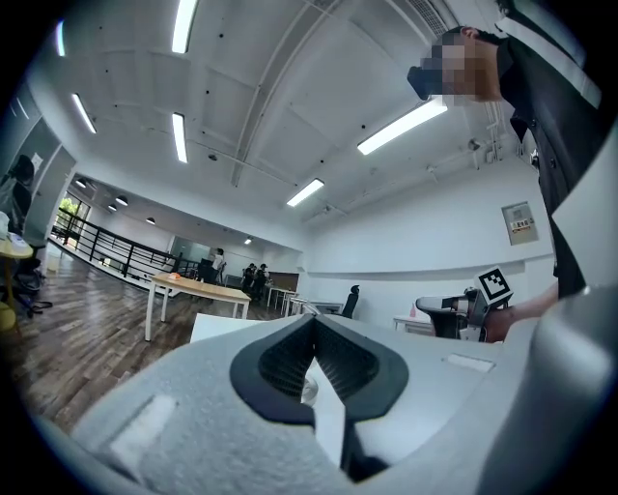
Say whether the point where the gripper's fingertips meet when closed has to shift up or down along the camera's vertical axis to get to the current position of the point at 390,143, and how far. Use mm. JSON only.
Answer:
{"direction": "up", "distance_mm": 1681}

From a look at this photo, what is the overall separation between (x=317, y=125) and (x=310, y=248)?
3539 millimetres

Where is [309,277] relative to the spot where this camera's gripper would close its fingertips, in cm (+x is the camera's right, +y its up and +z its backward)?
(-4.4, -104.1, -438.8)

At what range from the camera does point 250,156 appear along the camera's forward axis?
9.036 ft

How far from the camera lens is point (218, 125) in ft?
7.010

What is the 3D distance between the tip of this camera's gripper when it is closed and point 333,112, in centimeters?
261.2

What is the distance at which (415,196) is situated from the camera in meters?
2.319

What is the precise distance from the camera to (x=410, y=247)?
2.229 metres

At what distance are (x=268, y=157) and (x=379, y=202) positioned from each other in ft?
8.549

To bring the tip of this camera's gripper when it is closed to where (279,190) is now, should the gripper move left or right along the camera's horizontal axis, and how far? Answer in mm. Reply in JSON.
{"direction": "left", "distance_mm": 863}

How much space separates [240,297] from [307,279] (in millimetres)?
3031

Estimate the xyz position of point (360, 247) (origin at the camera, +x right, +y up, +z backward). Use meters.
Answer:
(1.120, -0.106, -3.155)

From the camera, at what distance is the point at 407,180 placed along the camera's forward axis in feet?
7.740

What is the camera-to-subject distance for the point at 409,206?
2.391m

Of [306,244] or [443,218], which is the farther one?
[306,244]

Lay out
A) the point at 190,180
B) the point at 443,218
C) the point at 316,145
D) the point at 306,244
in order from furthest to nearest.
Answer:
the point at 306,244, the point at 190,180, the point at 316,145, the point at 443,218

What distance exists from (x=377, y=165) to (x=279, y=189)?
2503 millimetres

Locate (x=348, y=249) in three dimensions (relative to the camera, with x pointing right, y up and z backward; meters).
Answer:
(0.907, -0.162, -3.453)

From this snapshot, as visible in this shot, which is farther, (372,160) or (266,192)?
(266,192)

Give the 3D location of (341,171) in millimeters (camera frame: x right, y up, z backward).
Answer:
(633, 1480, -2793)

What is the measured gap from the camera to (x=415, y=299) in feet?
6.470

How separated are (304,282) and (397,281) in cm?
289.8

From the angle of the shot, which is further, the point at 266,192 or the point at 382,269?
the point at 266,192

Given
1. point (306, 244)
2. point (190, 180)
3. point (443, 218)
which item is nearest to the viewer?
point (443, 218)

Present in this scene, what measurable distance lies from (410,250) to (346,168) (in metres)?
1.978

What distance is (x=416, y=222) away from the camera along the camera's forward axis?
2223 mm

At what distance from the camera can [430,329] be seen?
4.321ft
